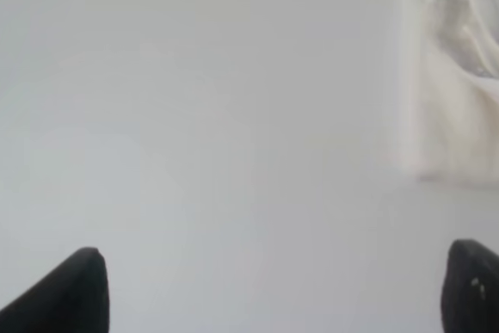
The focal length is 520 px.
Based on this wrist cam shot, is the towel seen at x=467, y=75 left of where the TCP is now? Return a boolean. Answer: False
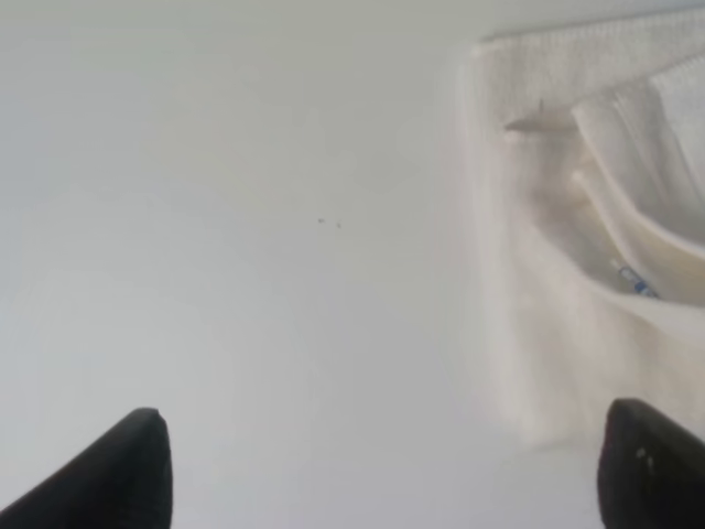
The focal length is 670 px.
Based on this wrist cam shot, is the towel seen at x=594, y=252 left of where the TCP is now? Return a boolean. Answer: False
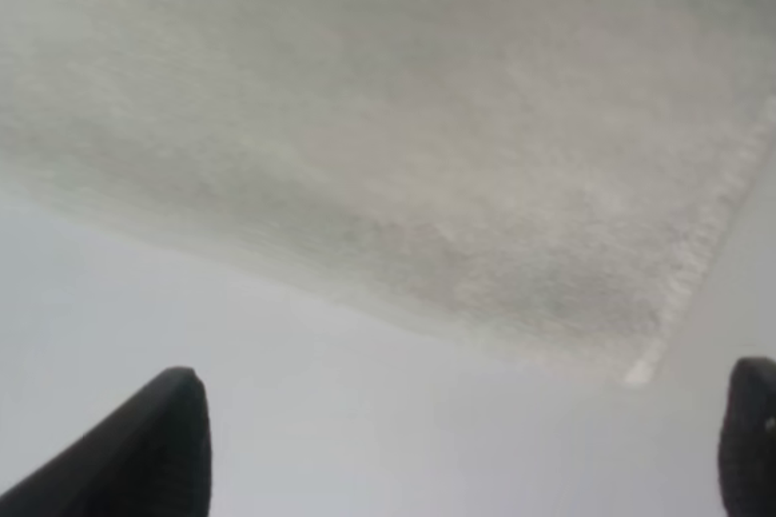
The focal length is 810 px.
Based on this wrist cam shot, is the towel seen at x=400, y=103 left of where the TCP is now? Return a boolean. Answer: True
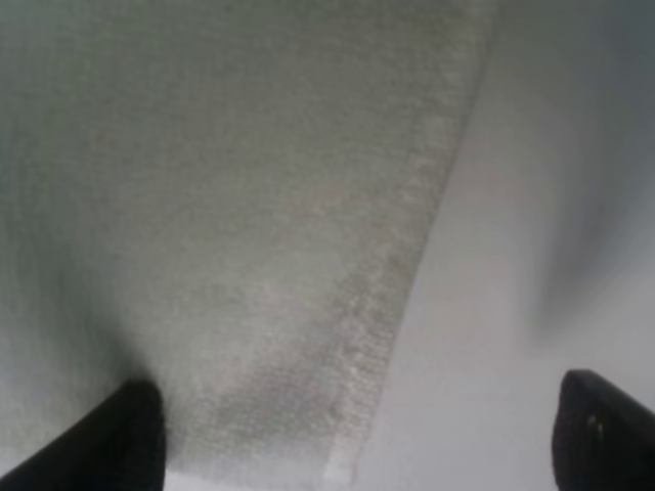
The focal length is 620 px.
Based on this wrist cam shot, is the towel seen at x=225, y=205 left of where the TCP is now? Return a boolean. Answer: True
